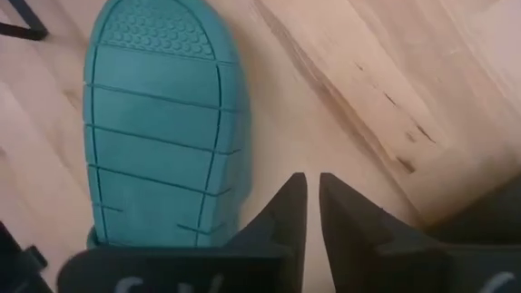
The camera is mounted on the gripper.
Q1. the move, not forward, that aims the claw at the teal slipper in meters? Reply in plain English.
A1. The move is 0.083 m left and 0.003 m up.

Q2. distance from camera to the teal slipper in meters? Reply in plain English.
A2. About 0.174 m.

